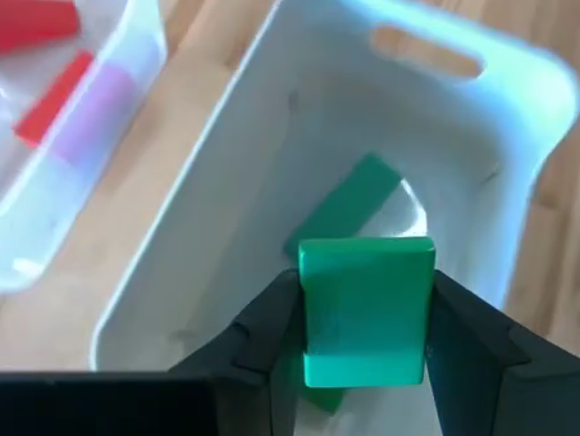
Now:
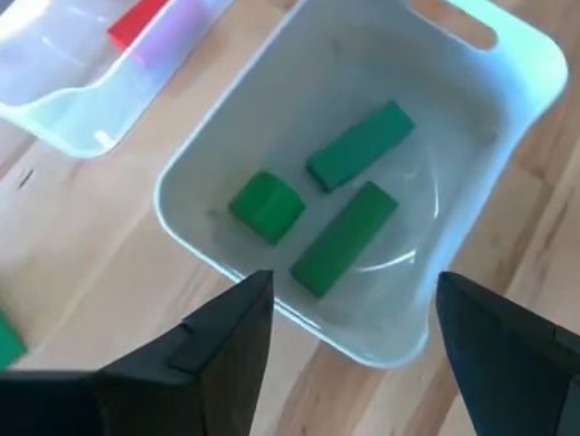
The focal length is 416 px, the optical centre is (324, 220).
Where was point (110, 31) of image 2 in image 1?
[18, 130]
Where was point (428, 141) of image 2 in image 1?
[421, 191]
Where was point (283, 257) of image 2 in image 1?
hidden
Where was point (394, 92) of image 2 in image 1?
[371, 141]
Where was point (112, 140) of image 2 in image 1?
[38, 265]
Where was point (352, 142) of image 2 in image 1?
[335, 212]
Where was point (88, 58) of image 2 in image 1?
out of view
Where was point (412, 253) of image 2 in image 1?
hidden
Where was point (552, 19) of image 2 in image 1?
[523, 29]
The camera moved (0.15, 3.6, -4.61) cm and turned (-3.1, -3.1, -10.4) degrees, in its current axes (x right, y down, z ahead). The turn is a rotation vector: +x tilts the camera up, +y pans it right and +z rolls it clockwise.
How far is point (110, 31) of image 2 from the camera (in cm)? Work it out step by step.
Match in image 1: (18, 130)
Lens distortion: small
Corrected for the turn = (18, 130) rotated by (3.1, 3.1, 10.4) degrees = (69, 59)
Parallax in x = 69 - 110 = -41 px
Pixels from centre = 69 - 324 = -255 px
Depth = (focal length * move right - pixels from centre * move ahead) / parallax = (416 * 0.15 - (-255) * (-4.61)) / (-41) = (62.4 - 1175.55) / (-41) = -1113.15 / (-41) = 27.2 cm
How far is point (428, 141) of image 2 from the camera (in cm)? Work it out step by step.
Match in image 1: (421, 191)
Lens distortion: small
Corrected for the turn = (421, 191) rotated by (3.1, 3.1, 10.4) degrees = (451, 188)
Parallax in y = 188 - 141 = 47 px
Pixels from centre = 188 - 220 = -32 px
Depth = (focal length * move down - pixels from centre * move ahead) / parallax = (416 * 3.6 - (-32) * (-4.61)) / 47 = (1497.6 - 147.52) / 47 = 1350.08 / 47 = 28.7 cm
